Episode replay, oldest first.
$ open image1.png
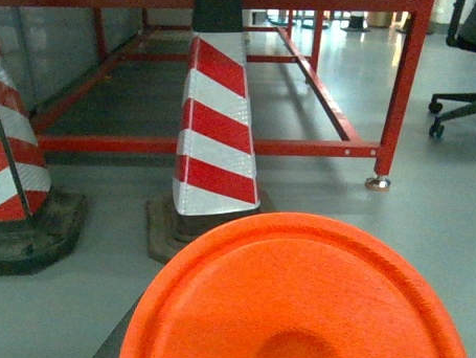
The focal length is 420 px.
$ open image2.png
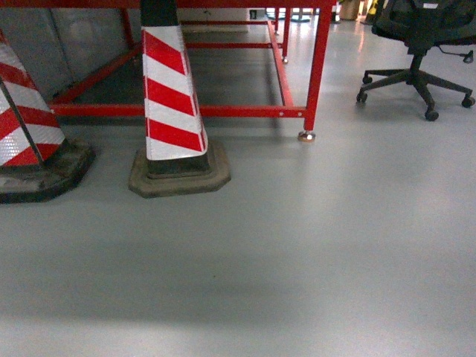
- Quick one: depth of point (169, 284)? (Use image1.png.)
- About 0.064 metres.
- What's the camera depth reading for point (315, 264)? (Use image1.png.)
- About 0.063 metres.
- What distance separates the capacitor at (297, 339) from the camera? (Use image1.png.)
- About 0.061 metres.
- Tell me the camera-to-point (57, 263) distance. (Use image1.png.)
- About 0.989 metres.
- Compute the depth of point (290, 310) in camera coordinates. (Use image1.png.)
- About 0.062 metres.
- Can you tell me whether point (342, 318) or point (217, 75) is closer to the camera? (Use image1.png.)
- Point (342, 318).
